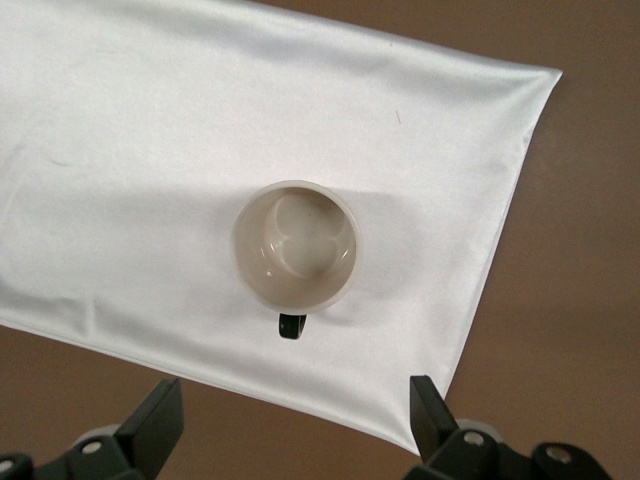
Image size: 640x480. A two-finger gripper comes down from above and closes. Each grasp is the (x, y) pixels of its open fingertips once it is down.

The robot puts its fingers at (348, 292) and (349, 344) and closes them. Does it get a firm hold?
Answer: No

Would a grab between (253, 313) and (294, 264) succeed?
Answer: Yes

